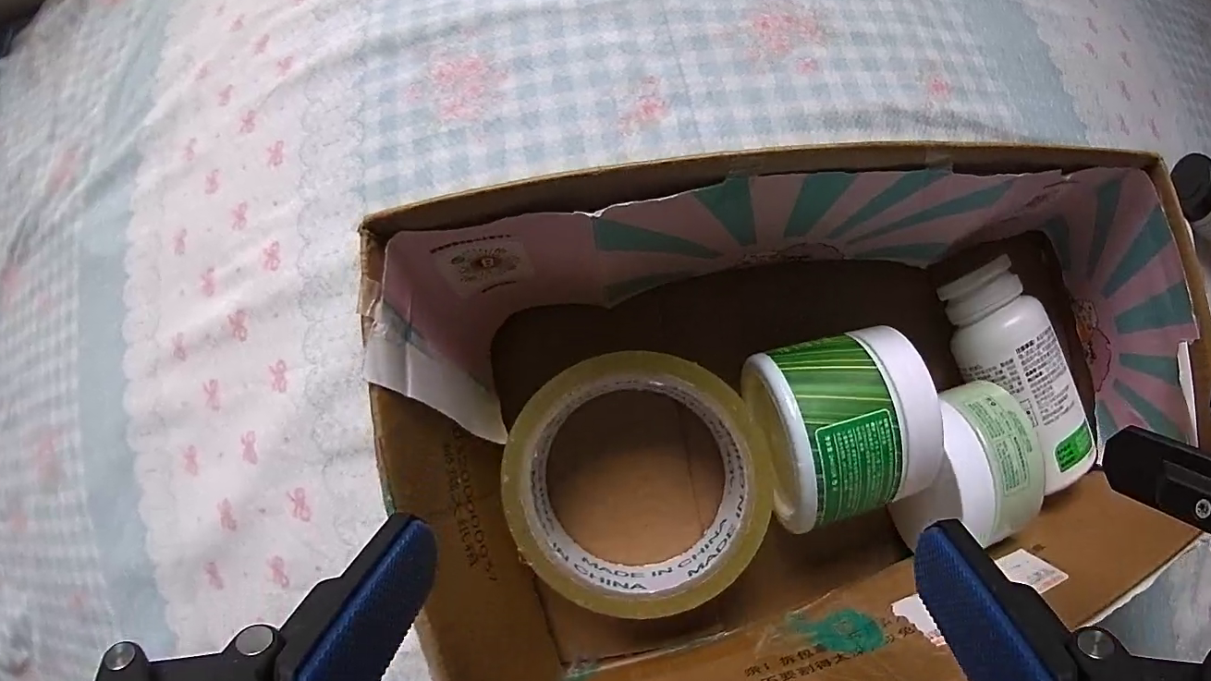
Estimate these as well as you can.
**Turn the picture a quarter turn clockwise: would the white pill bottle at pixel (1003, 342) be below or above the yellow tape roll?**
below

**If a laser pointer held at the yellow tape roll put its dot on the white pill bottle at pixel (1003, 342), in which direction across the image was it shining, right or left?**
right

